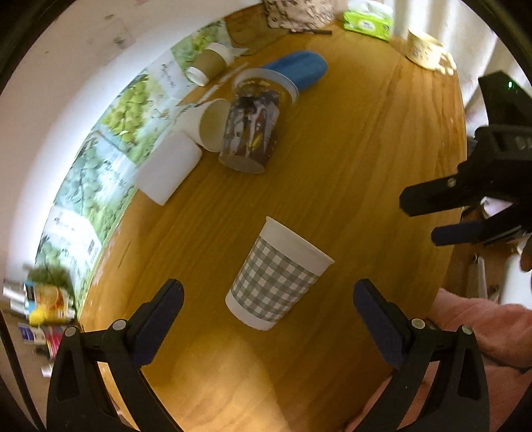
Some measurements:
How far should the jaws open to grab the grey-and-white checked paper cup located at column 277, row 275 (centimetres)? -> 5.6 cm
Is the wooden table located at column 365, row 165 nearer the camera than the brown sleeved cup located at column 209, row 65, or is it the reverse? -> the wooden table
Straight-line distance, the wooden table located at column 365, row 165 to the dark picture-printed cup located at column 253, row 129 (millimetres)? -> 143 mm
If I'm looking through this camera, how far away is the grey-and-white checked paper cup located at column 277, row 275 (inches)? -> 5.9 in
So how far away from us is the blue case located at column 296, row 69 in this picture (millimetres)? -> 234 mm
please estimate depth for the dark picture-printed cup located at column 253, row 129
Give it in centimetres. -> 19.7 cm
